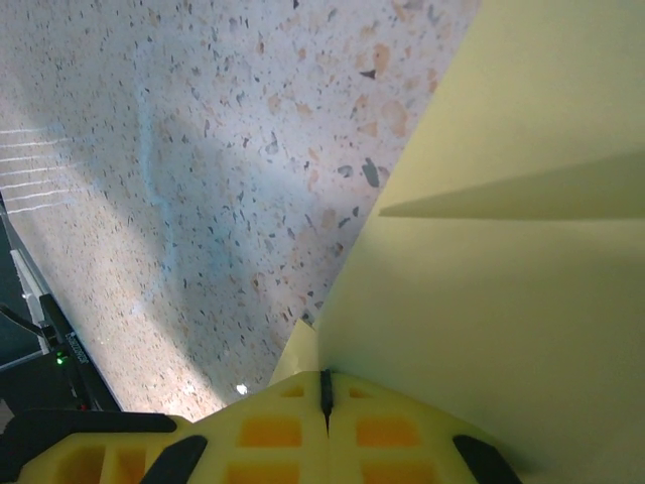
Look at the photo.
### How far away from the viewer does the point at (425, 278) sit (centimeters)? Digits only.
6.4

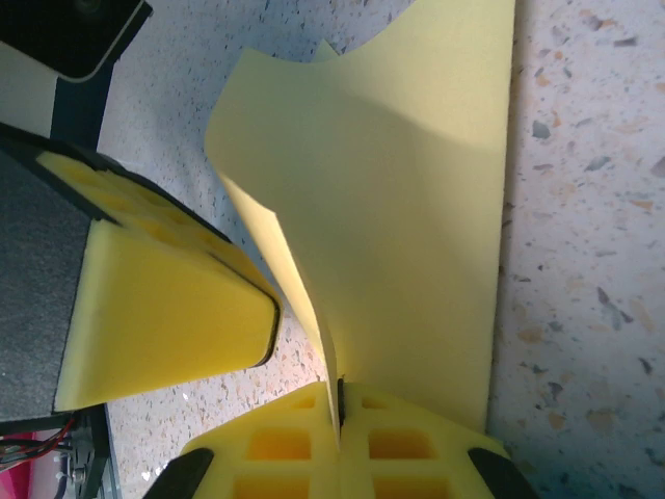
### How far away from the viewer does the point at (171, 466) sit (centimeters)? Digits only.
5.9

